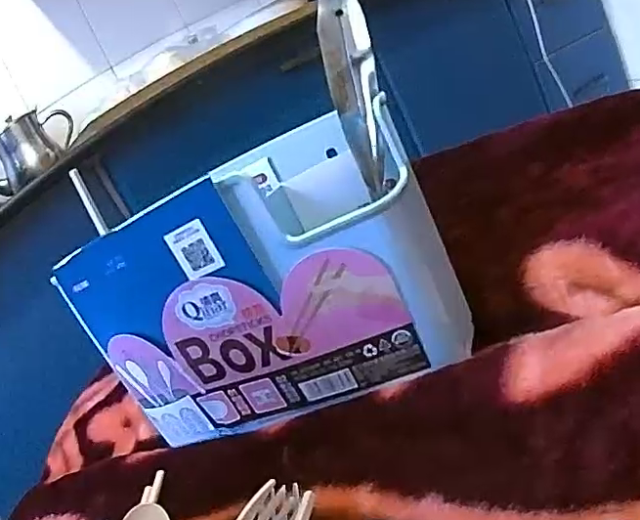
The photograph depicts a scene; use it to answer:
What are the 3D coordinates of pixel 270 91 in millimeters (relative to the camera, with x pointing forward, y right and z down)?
(854, -82, -245)

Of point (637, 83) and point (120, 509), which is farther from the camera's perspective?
point (637, 83)

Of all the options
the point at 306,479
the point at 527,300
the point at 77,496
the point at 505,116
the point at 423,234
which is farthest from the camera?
the point at 505,116

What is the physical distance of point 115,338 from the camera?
11.64 inches

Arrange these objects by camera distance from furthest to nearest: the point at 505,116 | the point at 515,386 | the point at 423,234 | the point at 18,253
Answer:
the point at 505,116, the point at 18,253, the point at 423,234, the point at 515,386

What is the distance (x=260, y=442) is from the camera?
276 mm

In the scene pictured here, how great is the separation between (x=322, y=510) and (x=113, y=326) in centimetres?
14.9

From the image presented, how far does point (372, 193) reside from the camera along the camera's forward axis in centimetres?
27.3

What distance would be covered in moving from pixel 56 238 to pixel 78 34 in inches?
27.28

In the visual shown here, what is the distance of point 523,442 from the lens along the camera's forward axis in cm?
18.4

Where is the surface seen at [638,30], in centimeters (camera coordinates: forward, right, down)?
(130.1, 75.0, -62.7)

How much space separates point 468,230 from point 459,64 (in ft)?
2.618

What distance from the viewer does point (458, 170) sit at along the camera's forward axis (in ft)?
1.566

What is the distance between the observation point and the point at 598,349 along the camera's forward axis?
20.2cm

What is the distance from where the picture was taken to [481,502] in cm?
17.2

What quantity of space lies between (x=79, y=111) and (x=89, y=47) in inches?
5.64

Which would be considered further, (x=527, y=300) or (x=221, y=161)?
(x=221, y=161)

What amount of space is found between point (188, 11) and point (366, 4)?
0.549m

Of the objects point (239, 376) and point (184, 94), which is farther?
point (184, 94)

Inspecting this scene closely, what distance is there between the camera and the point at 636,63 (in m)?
1.354

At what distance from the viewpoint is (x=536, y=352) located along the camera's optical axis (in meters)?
0.220

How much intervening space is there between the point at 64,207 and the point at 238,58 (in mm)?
312

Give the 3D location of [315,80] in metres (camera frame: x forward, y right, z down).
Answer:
(0.895, -0.019, -0.274)
